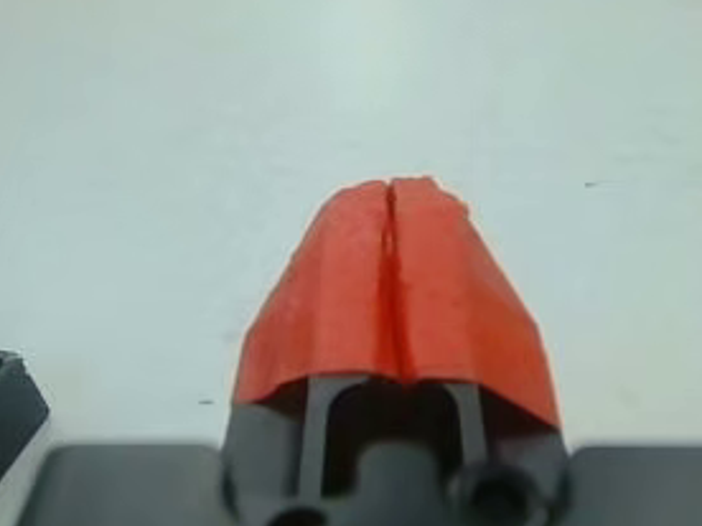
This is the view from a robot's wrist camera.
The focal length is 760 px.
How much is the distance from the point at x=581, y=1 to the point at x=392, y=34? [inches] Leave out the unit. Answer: 4.0
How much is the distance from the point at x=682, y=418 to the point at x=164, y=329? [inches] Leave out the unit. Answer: 5.5
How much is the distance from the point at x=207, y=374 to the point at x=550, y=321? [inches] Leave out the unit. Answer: 3.7
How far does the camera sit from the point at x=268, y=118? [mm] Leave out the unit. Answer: 326
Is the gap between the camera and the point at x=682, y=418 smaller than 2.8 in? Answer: no
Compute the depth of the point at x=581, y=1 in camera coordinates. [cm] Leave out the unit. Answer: 39.7
